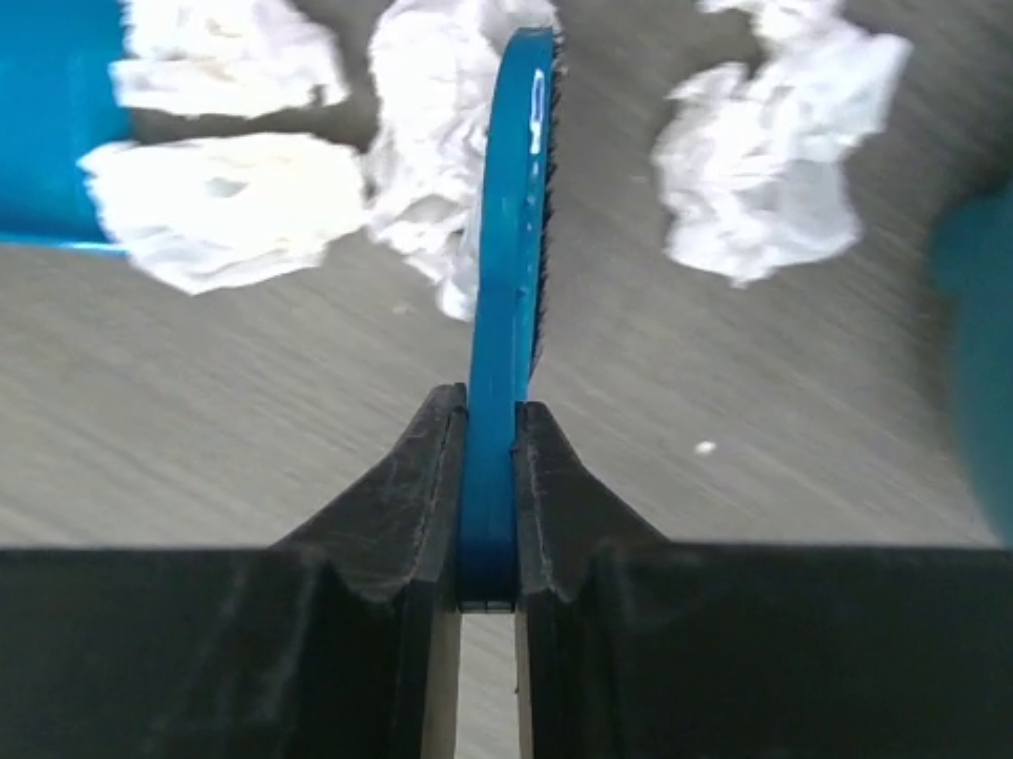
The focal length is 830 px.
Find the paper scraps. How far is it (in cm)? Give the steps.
Location: (232, 198)
Edge pixels: (99, 222), (363, 203)
Apparent size = sqrt((363 - 99)^2 + (222 - 203)^2) = 265 px
Real size ≈ 8.0 cm
Depth = focal length * real size / apparent size = 830 * 8.0 / 265 = 25.1 cm
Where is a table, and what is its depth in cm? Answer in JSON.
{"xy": [839, 444], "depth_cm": 28.1}
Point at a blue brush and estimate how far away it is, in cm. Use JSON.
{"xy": [513, 169], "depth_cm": 15.7}
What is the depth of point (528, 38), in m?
0.179
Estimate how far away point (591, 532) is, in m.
0.084
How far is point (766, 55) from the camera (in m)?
0.238
